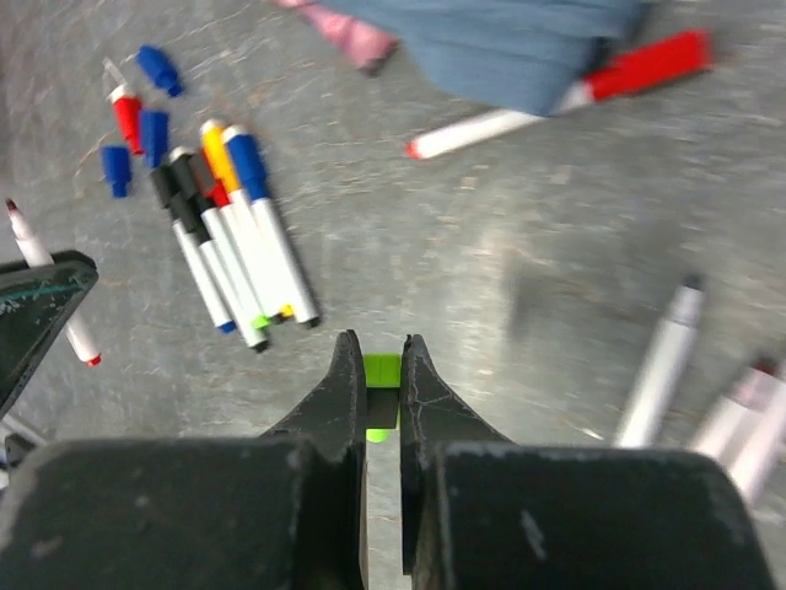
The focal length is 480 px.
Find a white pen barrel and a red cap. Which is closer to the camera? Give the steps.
White pen barrel: at (299, 295), depth: about 24.4 cm
Red cap: at (683, 54), depth: about 14.1 cm
Depths: 14.1 < 24.4
Answer: red cap
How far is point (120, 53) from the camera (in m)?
0.30
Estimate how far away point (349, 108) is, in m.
0.22
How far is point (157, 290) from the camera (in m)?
0.32
